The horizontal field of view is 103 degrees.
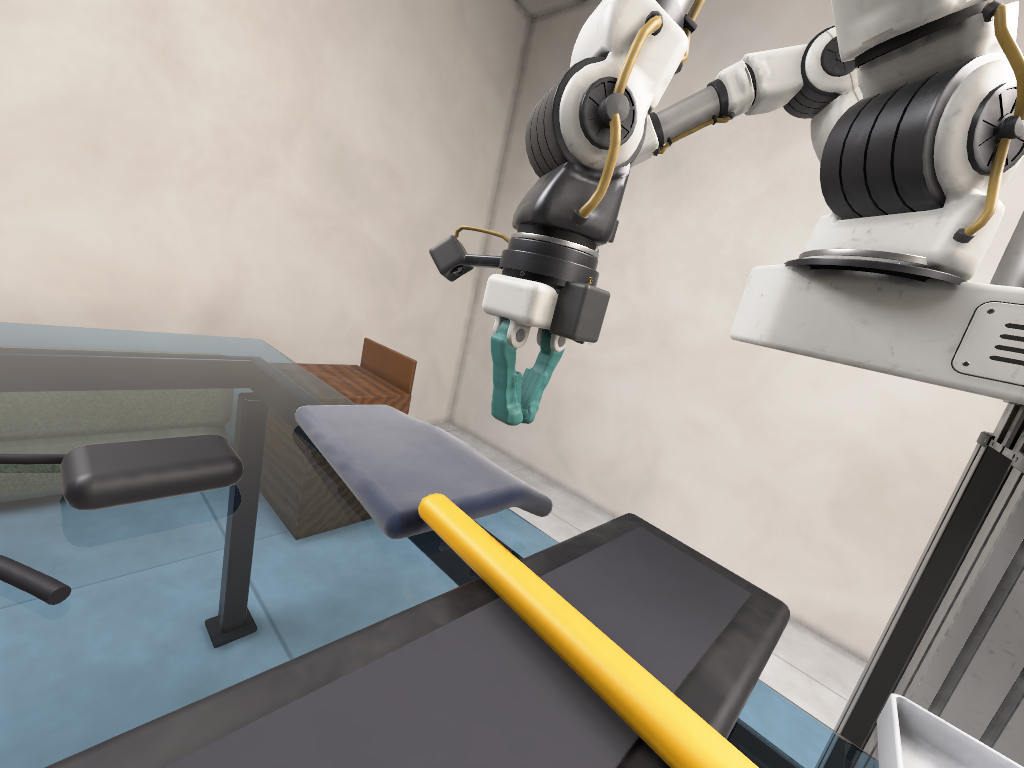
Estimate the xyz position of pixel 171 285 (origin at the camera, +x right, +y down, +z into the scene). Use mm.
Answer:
(-1285, -372, 1535)

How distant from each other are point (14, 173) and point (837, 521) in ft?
9.43

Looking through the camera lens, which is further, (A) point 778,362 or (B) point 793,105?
(A) point 778,362

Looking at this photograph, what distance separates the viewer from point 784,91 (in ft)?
1.90

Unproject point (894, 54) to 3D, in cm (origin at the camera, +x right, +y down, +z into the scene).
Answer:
(30.4, -26.2, 32.3)

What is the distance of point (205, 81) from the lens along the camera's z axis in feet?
4.70

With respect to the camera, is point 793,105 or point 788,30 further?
point 788,30

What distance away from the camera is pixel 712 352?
1.73m

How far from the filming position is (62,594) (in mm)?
224

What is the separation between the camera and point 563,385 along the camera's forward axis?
87.26 inches

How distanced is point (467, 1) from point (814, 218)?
1.94m

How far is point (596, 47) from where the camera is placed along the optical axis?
242 mm

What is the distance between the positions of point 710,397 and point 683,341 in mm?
270

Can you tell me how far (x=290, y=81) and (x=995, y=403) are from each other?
8.762ft

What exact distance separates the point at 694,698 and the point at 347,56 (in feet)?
7.58

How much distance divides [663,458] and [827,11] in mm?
1786

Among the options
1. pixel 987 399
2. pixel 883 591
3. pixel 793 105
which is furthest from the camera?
pixel 883 591

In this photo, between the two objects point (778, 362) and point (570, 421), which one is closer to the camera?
point (778, 362)

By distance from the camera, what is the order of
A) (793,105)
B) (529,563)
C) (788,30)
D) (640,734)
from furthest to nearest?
1. (788,30)
2. (793,105)
3. (529,563)
4. (640,734)

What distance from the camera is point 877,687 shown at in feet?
1.67

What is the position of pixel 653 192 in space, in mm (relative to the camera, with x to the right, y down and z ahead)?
(655, -887, 1883)

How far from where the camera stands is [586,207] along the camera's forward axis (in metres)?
0.24

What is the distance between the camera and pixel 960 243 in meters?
0.30
